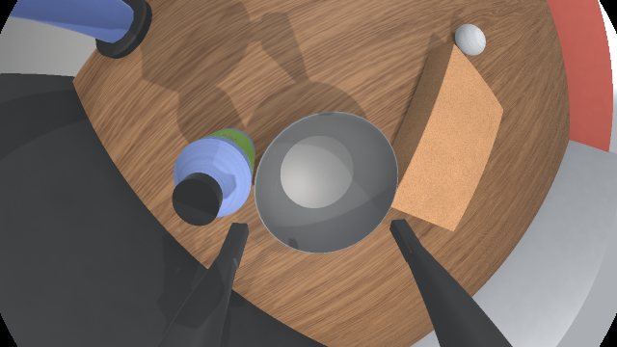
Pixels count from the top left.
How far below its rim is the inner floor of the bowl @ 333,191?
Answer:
60mm
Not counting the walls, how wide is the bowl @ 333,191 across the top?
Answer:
153mm
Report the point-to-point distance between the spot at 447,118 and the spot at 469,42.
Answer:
151mm
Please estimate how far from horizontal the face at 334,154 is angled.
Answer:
0 deg
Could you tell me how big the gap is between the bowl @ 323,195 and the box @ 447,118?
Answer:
9mm
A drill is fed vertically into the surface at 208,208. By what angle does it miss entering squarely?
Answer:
0 deg
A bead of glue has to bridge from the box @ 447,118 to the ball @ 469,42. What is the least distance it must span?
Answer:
38mm
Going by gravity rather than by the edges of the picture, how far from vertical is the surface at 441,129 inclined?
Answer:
90 deg
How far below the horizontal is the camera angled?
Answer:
69 deg
